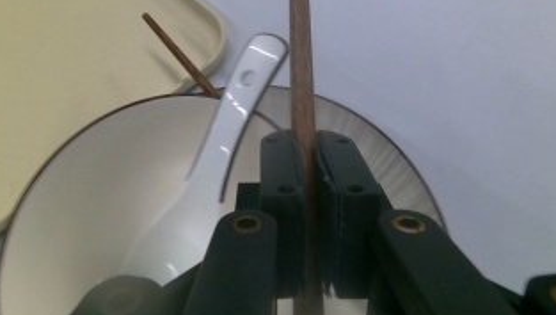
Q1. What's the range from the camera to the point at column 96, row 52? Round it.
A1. Close to 26 centimeters.

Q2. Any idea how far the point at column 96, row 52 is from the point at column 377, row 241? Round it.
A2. I get 26 centimeters.

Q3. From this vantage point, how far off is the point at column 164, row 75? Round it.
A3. Roughly 25 centimeters from the viewpoint.

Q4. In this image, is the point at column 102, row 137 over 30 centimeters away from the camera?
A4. No

